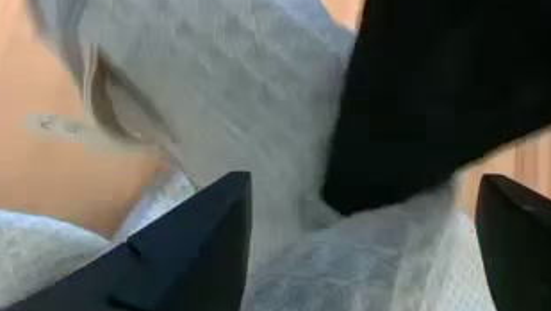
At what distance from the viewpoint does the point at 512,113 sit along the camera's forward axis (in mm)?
93

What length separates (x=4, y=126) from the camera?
0.252 meters

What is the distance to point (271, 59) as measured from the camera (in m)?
0.125

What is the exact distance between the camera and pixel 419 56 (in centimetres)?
9.4

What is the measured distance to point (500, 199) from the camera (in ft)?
0.295

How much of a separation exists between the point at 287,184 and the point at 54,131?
0.164 metres

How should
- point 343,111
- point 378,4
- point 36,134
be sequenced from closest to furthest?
1. point 378,4
2. point 343,111
3. point 36,134

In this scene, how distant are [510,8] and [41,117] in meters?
0.226

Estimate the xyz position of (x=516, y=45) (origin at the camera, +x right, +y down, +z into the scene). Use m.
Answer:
(0.036, -0.016, 0.083)

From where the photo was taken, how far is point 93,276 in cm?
6.9

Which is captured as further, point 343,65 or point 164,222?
point 343,65

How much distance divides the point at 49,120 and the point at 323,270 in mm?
183

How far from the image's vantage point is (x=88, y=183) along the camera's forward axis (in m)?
0.270

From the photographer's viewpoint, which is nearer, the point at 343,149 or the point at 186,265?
the point at 186,265

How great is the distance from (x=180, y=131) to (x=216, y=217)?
0.060 metres

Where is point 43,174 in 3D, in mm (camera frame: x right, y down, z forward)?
(-100, 7, 260)

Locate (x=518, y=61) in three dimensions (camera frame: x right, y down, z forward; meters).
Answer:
(0.037, -0.014, 0.085)

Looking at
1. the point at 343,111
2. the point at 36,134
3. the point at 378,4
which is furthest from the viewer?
the point at 36,134

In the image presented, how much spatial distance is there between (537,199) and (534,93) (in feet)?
0.055

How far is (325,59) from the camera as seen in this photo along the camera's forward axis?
12.2 centimetres

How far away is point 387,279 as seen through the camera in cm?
11.5

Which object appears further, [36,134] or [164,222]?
[36,134]

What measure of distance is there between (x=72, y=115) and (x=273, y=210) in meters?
0.162
